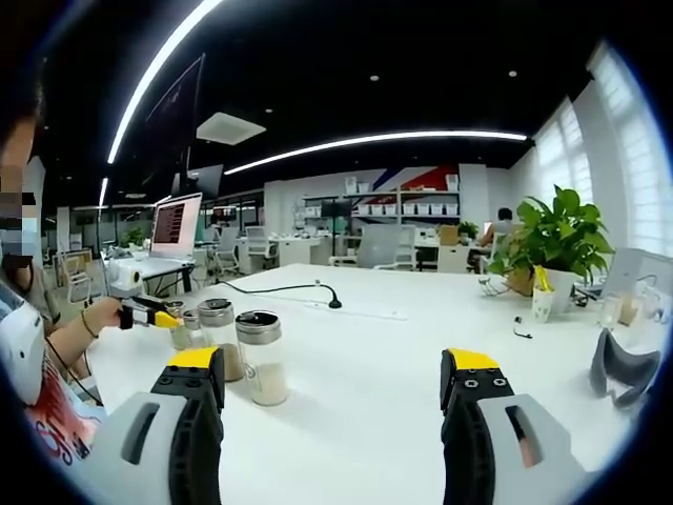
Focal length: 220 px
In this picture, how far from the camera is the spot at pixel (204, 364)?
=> 0.08 metres
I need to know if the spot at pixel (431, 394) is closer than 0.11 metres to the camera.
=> No
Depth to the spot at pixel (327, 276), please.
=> 1.04 metres
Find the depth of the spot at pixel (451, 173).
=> 4.49 metres
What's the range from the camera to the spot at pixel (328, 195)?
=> 5.63 metres
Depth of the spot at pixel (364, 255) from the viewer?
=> 2.16 metres
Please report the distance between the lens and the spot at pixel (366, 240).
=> 2.16 metres
